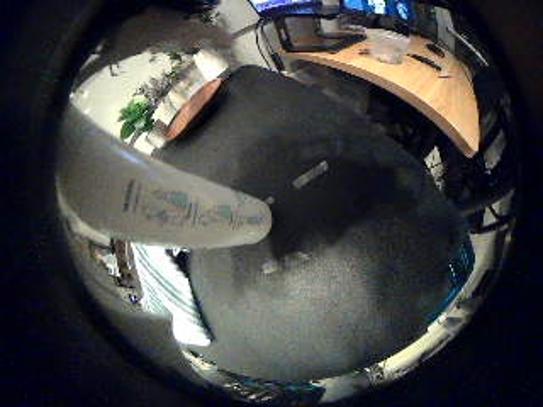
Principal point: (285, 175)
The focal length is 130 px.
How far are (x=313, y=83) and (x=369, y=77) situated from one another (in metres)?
0.63

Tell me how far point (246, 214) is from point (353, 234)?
0.306 ft

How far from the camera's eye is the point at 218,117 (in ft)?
0.88

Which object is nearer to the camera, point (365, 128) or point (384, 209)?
point (384, 209)

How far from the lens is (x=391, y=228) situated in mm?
90

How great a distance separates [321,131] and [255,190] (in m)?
0.11

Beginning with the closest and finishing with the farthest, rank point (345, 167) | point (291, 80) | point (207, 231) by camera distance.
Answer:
point (207, 231) < point (345, 167) < point (291, 80)

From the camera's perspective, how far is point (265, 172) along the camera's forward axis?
0.517 ft

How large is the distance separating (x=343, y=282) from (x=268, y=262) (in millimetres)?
74

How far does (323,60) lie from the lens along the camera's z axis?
0.28 meters

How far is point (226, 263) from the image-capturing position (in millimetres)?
122

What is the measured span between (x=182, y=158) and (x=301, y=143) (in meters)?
0.29

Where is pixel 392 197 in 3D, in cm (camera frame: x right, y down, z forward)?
(10.0, 2.5, 10.0)

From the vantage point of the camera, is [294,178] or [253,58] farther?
[253,58]

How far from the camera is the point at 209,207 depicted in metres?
0.06

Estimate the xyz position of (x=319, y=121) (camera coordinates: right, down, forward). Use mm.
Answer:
(42, -68, 164)

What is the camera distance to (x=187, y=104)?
349 millimetres

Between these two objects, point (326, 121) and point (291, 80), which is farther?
point (291, 80)

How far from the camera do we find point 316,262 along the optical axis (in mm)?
100

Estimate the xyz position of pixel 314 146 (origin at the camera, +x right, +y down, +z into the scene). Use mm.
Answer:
(31, -30, 150)

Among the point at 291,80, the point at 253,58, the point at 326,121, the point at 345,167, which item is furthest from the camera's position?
the point at 253,58

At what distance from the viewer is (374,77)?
19.4cm

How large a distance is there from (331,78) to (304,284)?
68.8cm
